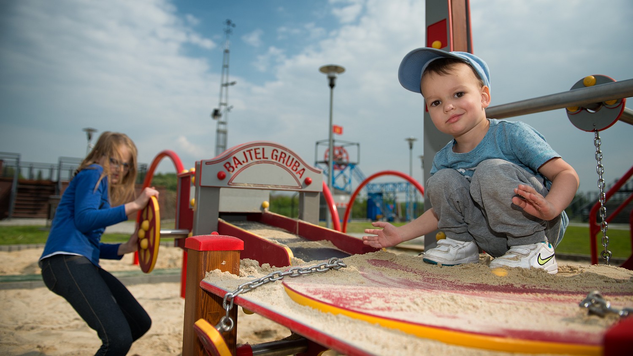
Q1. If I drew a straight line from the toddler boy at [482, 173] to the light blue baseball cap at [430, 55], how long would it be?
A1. roughly 33.3 cm

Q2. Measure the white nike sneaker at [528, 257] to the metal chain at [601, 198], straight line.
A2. roughly 38.3 cm

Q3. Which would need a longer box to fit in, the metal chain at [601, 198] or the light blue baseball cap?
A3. the metal chain

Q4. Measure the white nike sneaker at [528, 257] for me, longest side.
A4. roughly 14.1 cm

